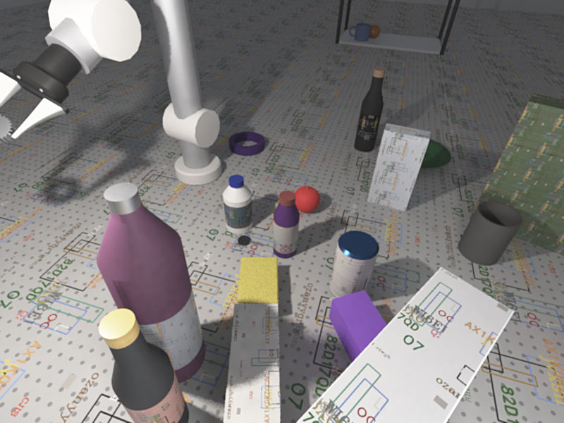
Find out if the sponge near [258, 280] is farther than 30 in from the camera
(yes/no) no
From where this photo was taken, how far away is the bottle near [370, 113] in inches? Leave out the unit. 37.1
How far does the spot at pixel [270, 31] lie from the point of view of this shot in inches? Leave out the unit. 85.8
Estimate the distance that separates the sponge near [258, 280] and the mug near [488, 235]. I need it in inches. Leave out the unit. 17.2
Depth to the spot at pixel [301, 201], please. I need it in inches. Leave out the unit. 29.7
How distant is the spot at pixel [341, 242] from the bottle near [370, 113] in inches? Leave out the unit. 20.9
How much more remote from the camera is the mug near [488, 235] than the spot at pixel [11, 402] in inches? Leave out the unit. 6.9
